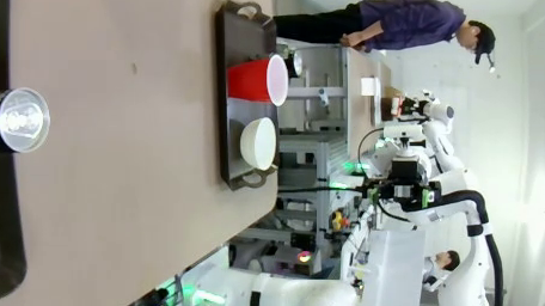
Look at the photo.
Query: For the red cup @ 259,80, is its width over 20 centimeters? Yes or no?
Result: no
Query: If you measured from the camera, would the can or the red cup @ 259,80 be closer?
Result: the can
